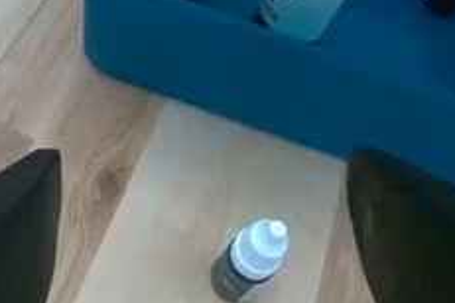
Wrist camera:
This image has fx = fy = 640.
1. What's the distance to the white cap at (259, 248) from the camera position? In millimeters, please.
About 226 millimeters
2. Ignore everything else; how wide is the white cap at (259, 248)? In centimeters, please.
About 1.8 centimeters
